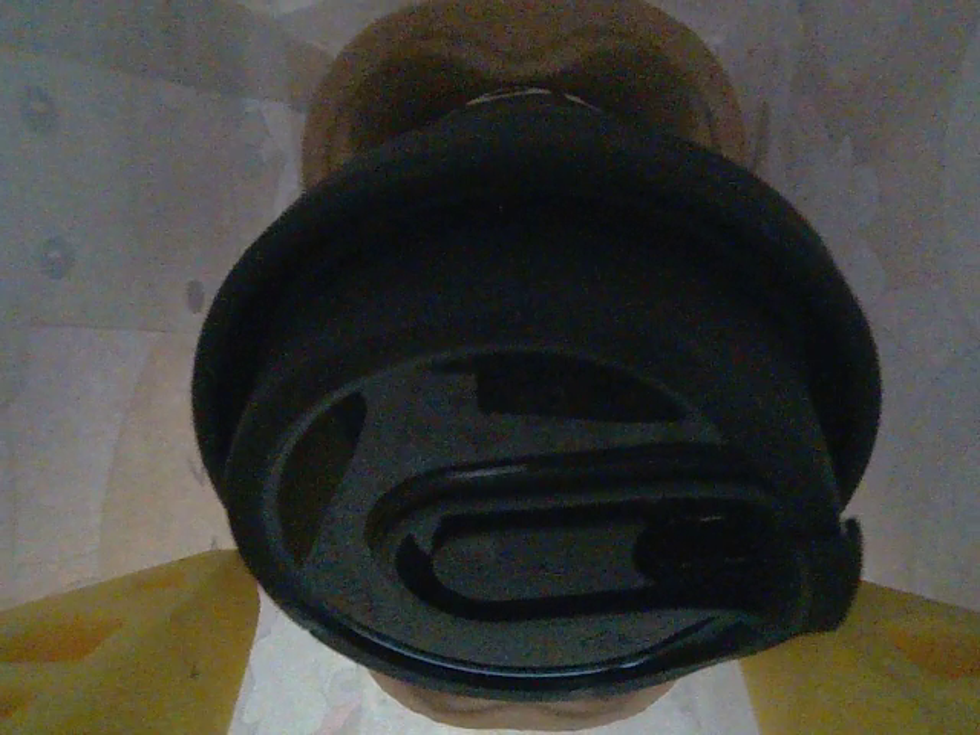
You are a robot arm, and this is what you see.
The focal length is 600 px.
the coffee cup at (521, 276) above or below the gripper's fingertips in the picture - Above.
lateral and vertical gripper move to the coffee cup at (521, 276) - Right: 0.2 centimetres, up: 5.4 centimetres.
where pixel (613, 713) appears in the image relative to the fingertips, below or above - Below.
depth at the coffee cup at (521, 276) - 5.9 centimetres.
